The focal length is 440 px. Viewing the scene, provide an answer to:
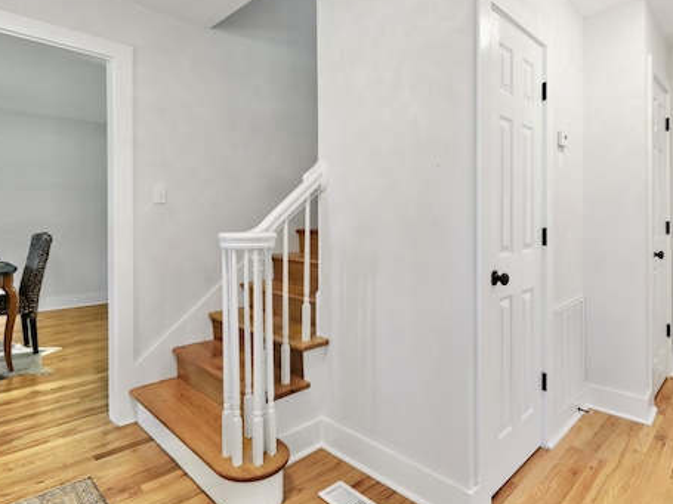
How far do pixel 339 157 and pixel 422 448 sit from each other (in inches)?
50.3

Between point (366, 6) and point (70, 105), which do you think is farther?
point (70, 105)

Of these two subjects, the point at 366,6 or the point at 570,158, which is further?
the point at 570,158

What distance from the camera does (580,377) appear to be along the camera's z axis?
2.52 meters

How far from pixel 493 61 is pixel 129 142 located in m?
1.82

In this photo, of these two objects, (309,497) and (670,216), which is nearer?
(309,497)

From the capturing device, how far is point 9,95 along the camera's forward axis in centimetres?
439

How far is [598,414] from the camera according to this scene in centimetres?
250

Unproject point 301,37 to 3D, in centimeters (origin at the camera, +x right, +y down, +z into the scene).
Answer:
(-25, -154, 305)

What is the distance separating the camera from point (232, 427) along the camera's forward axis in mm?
1666

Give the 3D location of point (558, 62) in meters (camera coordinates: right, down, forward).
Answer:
(1.13, -0.97, 2.19)

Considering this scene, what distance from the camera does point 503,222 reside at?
5.68ft

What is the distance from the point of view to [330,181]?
2065mm

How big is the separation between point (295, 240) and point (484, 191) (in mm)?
1985

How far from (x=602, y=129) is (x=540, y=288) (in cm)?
112

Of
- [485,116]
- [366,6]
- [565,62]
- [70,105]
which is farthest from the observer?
[70,105]

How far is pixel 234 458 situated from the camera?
165 centimetres

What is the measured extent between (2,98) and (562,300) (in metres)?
5.52

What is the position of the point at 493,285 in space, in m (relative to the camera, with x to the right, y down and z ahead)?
(0.58, 0.12, 1.63)

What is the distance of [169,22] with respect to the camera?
7.97 ft

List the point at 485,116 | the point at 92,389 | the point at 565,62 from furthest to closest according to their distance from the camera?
the point at 92,389, the point at 565,62, the point at 485,116

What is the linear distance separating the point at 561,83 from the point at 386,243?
4.43ft

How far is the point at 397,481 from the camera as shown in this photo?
1798mm
